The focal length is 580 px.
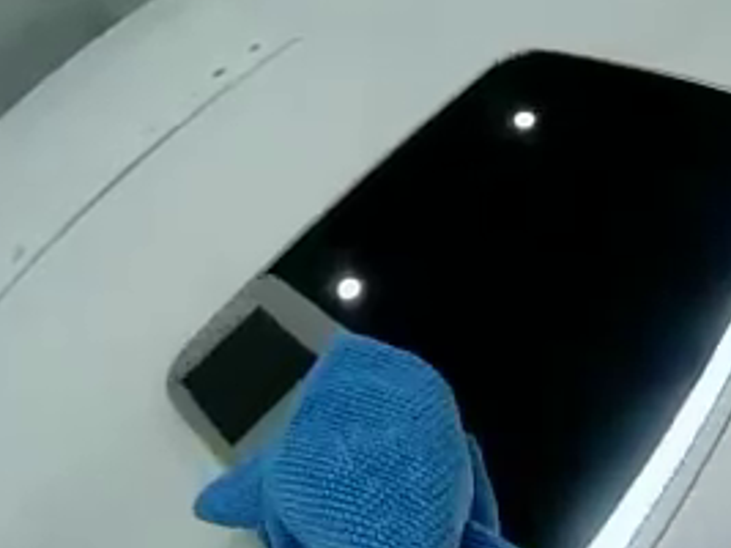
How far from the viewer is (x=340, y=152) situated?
27.6 centimetres

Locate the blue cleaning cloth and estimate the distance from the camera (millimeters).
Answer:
(368, 483), 109 millimeters

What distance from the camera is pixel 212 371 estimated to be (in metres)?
0.200

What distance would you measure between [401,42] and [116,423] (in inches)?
10.58

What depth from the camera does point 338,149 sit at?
0.278 m

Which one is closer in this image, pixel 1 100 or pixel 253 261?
pixel 253 261

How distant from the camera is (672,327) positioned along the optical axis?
0.145 meters

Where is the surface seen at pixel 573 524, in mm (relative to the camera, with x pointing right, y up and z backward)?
(49, -59, -122)

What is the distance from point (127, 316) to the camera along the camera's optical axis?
255mm

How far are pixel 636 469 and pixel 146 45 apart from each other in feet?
2.244

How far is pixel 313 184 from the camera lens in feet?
0.866

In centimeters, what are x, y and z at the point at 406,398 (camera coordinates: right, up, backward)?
(0.9, -2.7, -12.5)

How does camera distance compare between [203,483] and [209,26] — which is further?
[209,26]

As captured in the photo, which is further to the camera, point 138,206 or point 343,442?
point 138,206

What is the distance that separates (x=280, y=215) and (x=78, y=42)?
2.790 feet

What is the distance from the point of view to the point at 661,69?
231 millimetres

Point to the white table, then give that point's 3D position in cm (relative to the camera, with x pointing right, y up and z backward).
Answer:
[39,467], at (-14.3, -8.0, -21.2)

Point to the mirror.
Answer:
(570, 286)

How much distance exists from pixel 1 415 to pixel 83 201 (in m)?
0.169

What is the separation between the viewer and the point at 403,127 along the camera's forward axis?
0.884ft
